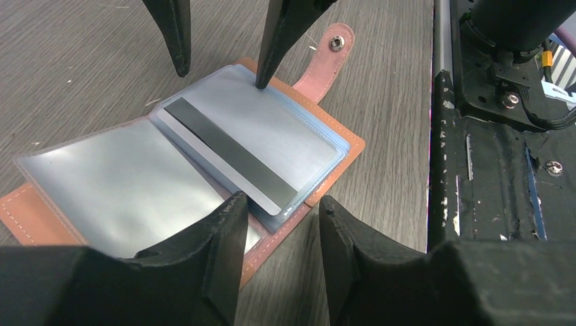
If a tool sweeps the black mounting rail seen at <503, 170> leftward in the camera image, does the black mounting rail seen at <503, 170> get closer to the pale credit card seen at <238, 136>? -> yes
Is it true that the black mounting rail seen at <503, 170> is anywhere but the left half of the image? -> yes
